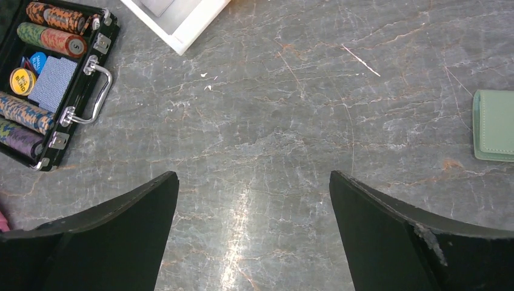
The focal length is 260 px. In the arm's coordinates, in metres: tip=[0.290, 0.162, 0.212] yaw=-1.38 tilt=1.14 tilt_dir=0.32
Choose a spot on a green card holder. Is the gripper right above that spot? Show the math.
Green card holder: at (493, 102)
Going straight down, the gripper lands at: (298, 194)
Offset right in the picture ≈ 0.217 m
Offset up in the picture ≈ 0.092 m
Picture right, in the arm's axes = (cos(yaw), sin(yaw)) = (cos(-1.38), sin(-1.38)) = (0.190, -0.982)
Picture up, in the arm's axes = (-sin(yaw), cos(yaw)) = (0.982, 0.190)
Move = offset right * picture right + offset up * picture up = 0.217 * (0.190, -0.982) + 0.092 * (0.982, 0.190) = (0.132, -0.196) m
Target = tip + move = (0.290, 0.162) + (0.132, -0.196) = (0.422, -0.034) m
Length of the move = sqrt(0.132^2 + (-0.196)^2) = 0.236 m
Lined up (within 0.02 m)? 0.236 >= 0.02, so no
